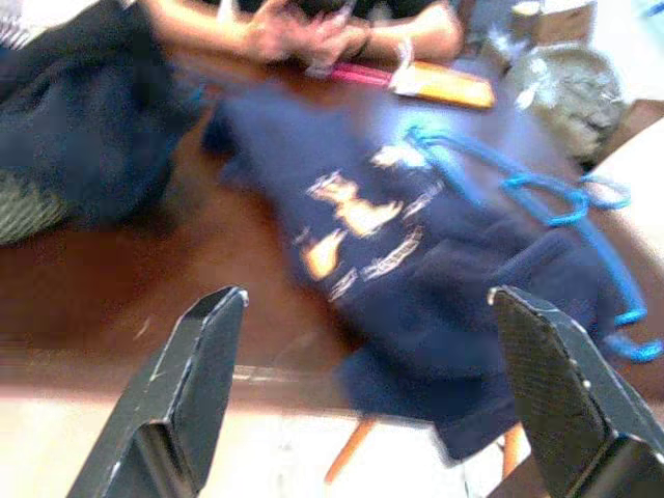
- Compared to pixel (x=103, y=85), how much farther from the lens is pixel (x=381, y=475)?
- approximately 62.9 centimetres
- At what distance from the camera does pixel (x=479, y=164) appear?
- approximately 46.9 centimetres
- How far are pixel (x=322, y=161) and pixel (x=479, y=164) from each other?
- approximately 20.9 centimetres
